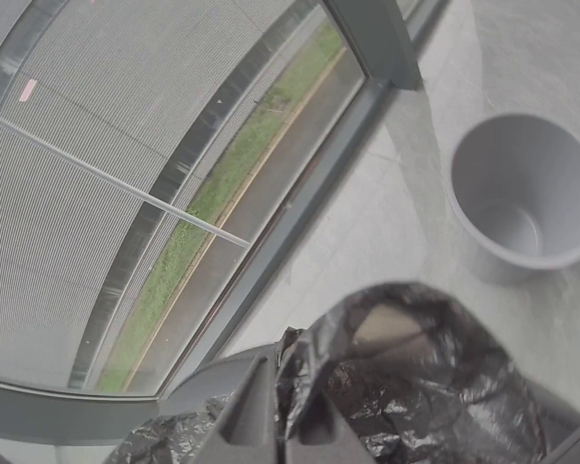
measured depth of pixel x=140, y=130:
0.394 m
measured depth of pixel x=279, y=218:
0.702 m
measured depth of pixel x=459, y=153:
0.288 m
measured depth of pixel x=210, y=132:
0.492 m
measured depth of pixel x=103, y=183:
0.388 m
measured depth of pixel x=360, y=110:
0.670 m
